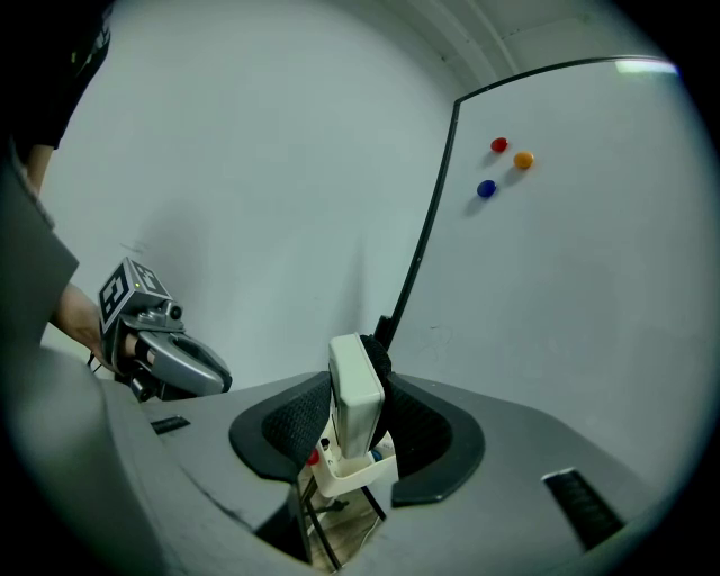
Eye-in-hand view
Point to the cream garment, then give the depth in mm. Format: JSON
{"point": null, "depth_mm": null}
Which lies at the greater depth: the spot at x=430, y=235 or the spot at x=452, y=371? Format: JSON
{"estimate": "spot at x=430, y=235"}
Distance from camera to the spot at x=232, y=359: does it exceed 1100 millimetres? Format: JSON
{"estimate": false}
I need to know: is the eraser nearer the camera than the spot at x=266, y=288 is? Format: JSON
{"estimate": true}
